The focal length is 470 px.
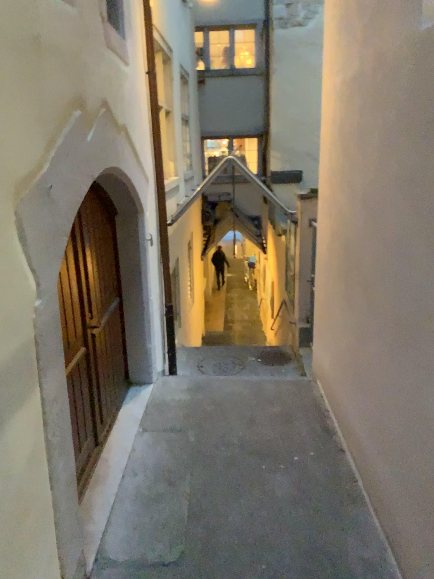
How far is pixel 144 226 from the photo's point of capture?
466 cm

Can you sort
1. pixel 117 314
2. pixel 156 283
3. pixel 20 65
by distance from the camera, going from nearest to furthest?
pixel 20 65, pixel 117 314, pixel 156 283

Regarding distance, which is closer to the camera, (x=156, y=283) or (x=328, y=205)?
(x=328, y=205)

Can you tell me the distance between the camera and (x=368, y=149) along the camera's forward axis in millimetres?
2949

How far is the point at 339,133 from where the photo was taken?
3.73m

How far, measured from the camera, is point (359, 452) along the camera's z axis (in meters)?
3.30

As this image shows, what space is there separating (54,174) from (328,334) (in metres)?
3.04

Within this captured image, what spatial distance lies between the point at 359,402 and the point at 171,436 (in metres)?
1.58

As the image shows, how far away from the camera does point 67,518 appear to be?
2.24 meters

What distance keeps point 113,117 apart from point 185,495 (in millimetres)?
2691

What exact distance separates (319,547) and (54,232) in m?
2.30

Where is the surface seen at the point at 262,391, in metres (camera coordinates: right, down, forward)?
(0.46, 1.08, 4.75)

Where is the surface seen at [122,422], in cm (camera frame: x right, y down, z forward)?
(-83, 123, 418)

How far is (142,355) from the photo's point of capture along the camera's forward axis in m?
4.93

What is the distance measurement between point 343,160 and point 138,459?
277 centimetres

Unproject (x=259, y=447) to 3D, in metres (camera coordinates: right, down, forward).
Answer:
(0.35, 1.30, 3.74)

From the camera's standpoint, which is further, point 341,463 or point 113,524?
point 341,463

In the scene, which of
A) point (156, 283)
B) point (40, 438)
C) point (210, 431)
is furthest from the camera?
point (156, 283)

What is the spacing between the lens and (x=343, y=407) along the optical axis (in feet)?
12.3

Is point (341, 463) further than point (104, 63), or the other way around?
point (341, 463)

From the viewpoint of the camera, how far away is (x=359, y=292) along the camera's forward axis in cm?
322

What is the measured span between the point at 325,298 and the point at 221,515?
2.22 metres

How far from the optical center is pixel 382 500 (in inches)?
107
